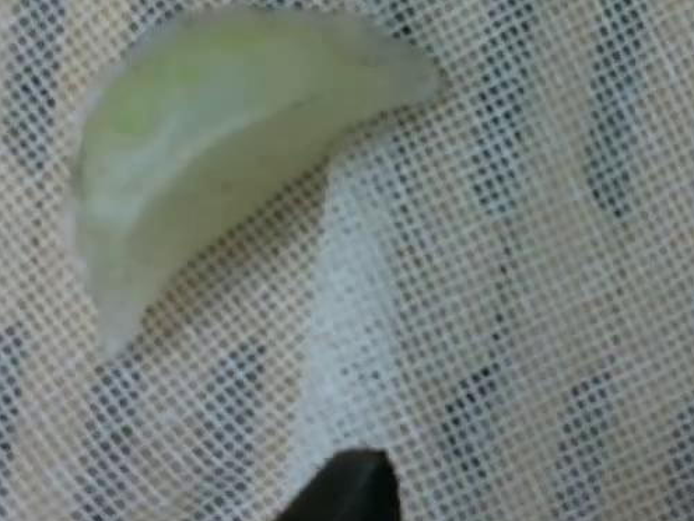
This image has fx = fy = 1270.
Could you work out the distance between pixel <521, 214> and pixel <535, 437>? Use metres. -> about 0.027 meters
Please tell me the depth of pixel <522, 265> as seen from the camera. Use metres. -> about 0.151 meters
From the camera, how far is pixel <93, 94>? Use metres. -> about 0.157 meters
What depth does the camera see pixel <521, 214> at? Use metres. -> about 0.151 meters
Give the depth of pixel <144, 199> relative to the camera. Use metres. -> about 0.146 meters
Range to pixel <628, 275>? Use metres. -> about 0.150 meters
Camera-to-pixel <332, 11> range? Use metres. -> about 0.152 meters
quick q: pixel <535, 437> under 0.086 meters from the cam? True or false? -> false
